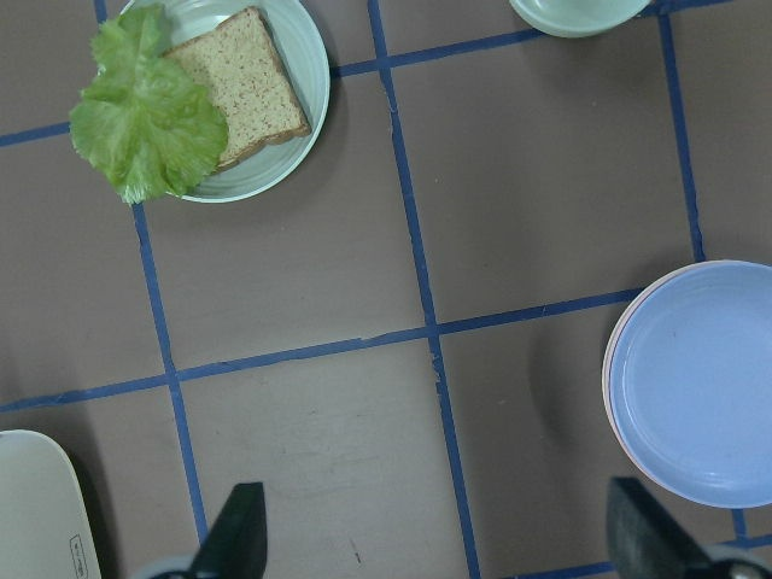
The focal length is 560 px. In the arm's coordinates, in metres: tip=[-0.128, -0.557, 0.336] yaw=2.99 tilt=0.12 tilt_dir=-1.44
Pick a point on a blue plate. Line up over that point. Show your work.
Blue plate: pixel (690, 368)
Going straight down, the gripper lands at: (419, 354)
Error right in the image ~ 0.239 m
Error up in the image ~ -0.015 m
Image right, in the arm's axes = (cos(yaw), sin(yaw)) = (cos(2.99), sin(2.99)) = (-0.989, 0.151)
Image up, in the arm's axes = (-sin(yaw), cos(yaw)) = (-0.151, -0.989)
Move = error right * image right + error up * image up = 0.239 * (-0.989, 0.151) + (-0.015) * (-0.151, -0.989) = (-0.234, 0.051) m
Goal = tip + move = (-0.128, -0.557) + (-0.234, 0.051) = (-0.362, -0.506) m
Length of the move = sqrt((-0.234)**2 + 0.051**2) = 0.239 m
Lined up before moving (within 0.02 m)? 0.239 >= 0.02, so no
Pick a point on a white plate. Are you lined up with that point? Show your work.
White plate: pixel (298, 42)
Going straight down, the gripper lands at: (419, 354)
Error right in the image ~ -0.100 m
Error up in the image ~ 0.277 m
Image right, in the arm's axes = (cos(yaw), sin(yaw)) = (cos(2.99), sin(2.99)) = (-0.989, 0.151)
Image up, in the arm's axes = (-sin(yaw), cos(yaw)) = (-0.151, -0.989)
Move = error right * image right + error up * image up = -0.100 * (-0.989, 0.151) + 0.277 * (-0.151, -0.989) = (0.057, -0.289) m
Goal = tip + move = (-0.128, -0.557) + (0.057, -0.289) = (-0.071, -0.846) m
Length of the move = sqrt(0.057**2 + (-0.289)**2) = 0.295 m
Lined up (within 0.02 m)? 0.295 >= 0.02, so no
